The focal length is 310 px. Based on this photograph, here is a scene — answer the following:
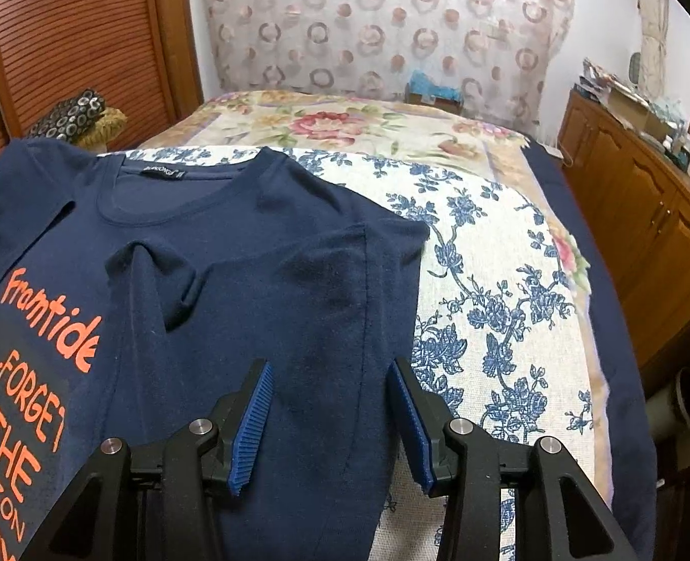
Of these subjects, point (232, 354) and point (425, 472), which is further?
point (232, 354)

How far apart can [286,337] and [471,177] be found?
0.695 feet

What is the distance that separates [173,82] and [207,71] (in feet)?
3.421

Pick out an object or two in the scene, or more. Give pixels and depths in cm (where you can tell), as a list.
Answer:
- navy T-shirt (246,276): 15.1 cm
- curtained wall (388,17)

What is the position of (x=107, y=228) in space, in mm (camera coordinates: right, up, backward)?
(-185, 43, -190)

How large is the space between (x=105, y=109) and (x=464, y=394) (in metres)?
0.516

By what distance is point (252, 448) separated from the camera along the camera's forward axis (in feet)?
0.266

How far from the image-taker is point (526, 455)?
0.218 feet

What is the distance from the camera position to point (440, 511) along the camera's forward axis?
9.1 cm

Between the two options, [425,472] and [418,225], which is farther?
[418,225]

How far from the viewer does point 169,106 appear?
1.043 m

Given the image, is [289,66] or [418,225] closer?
[418,225]

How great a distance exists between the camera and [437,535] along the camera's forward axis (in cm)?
8.4

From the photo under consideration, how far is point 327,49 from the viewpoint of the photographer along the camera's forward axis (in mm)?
1562

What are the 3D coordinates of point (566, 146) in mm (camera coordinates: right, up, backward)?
(1440, 868, -1501)

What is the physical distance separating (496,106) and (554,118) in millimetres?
438

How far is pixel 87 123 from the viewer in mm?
264

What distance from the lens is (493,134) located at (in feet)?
3.433
